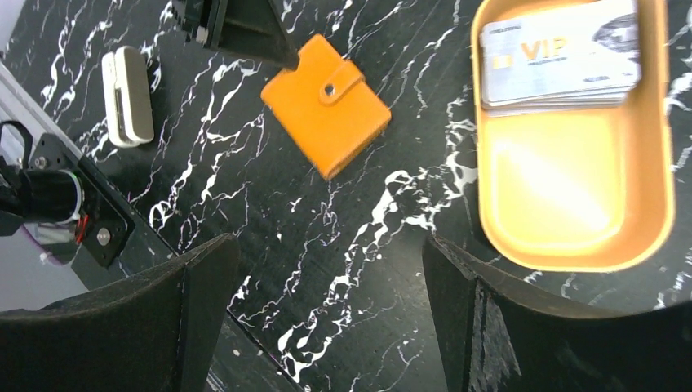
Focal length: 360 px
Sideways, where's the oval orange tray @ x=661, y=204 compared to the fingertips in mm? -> right by 188
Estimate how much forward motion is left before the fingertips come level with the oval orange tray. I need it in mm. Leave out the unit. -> 41
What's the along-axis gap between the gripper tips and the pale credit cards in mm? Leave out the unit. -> 133
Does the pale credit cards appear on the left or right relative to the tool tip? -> right
